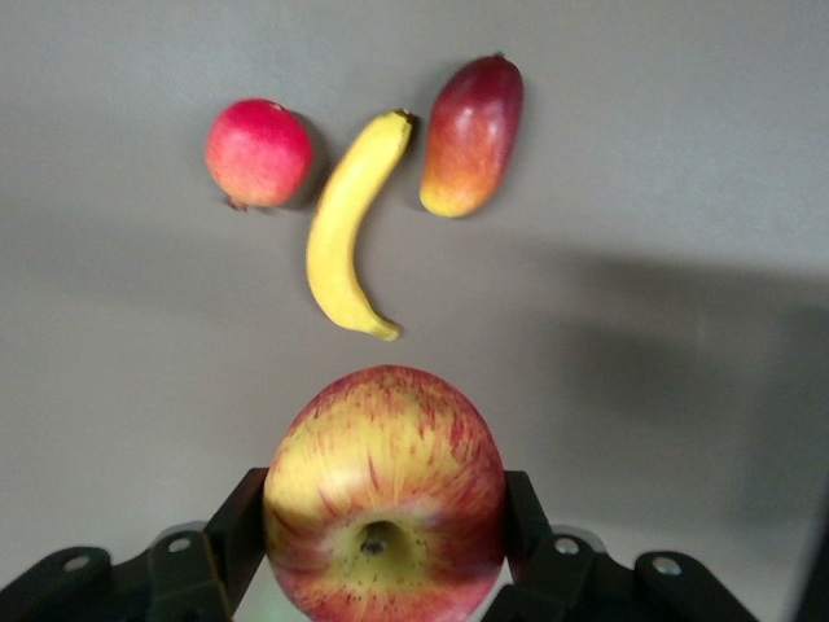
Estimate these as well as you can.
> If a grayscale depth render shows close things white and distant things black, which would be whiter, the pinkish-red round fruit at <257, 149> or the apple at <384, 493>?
the apple
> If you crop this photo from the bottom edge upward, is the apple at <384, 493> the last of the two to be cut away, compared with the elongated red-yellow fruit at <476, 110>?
no
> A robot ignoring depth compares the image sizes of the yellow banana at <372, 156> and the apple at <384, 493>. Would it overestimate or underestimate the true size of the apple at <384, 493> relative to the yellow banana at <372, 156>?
overestimate
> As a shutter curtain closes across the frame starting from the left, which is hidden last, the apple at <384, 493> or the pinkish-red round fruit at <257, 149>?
the apple
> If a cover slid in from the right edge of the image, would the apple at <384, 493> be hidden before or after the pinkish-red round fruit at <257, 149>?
before
